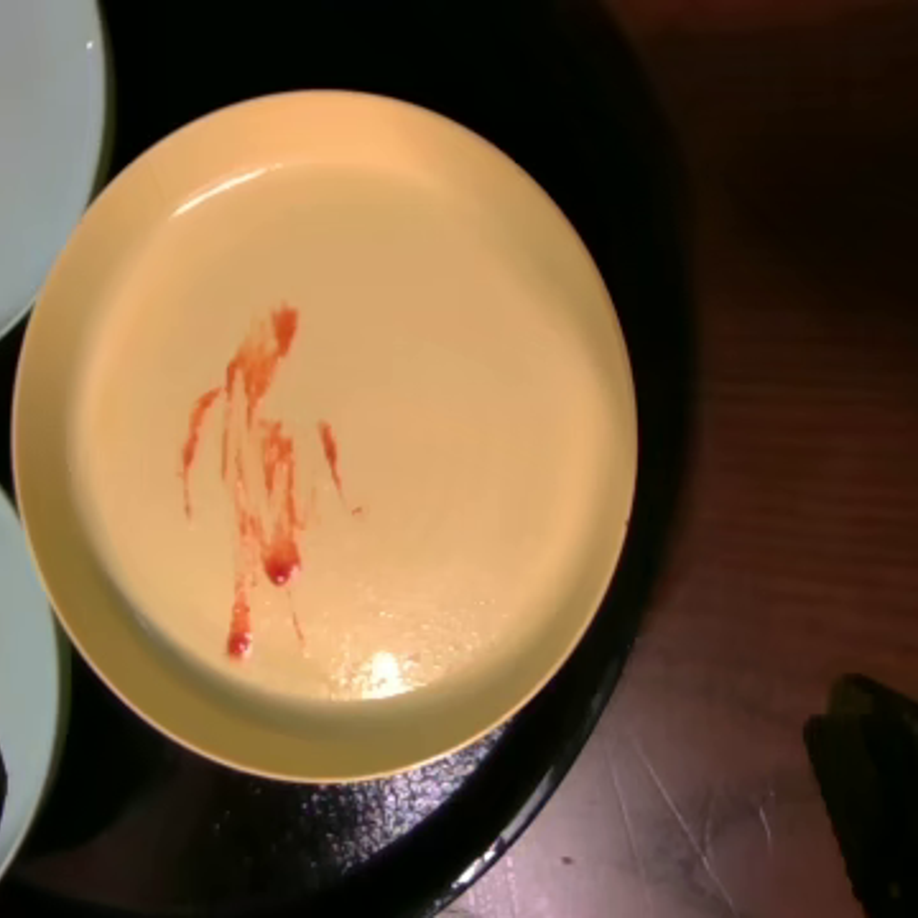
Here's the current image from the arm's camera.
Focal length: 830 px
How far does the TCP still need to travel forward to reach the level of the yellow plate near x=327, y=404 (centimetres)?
14.5
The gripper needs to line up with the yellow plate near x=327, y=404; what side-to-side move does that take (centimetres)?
left: 1.7
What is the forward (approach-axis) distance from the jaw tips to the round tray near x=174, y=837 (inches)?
4.3
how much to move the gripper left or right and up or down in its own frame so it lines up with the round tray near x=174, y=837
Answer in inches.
left: 2.6, down: 5.5
